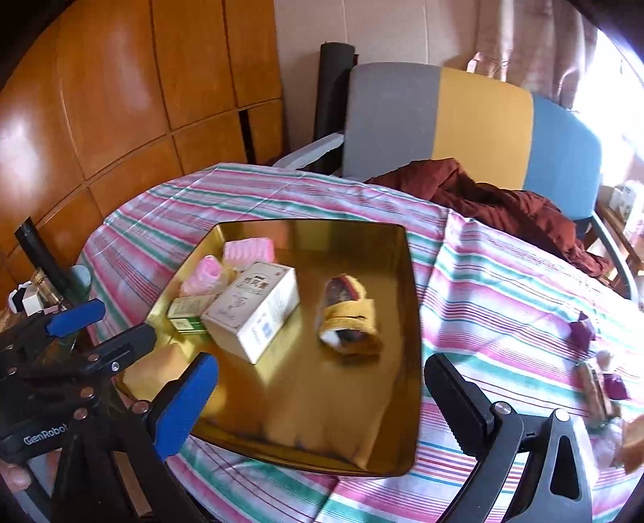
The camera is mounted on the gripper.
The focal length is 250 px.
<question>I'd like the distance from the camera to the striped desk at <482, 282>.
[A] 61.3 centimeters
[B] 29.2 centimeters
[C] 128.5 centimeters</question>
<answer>B</answer>
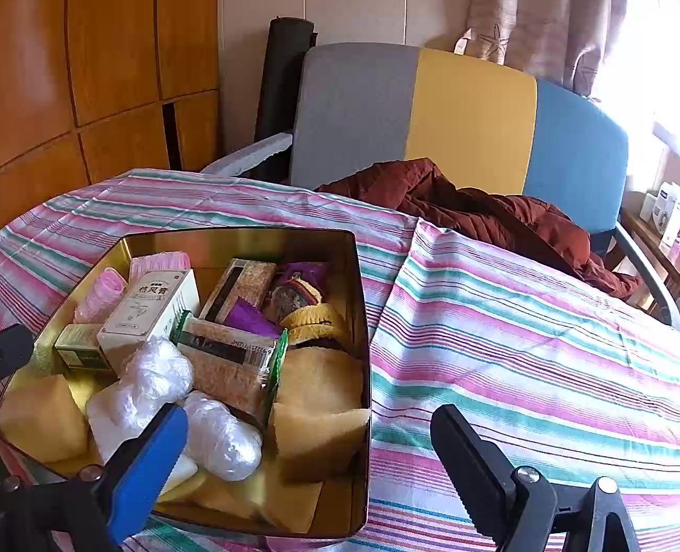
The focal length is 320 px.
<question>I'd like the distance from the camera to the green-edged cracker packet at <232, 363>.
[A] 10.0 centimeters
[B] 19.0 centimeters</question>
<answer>B</answer>
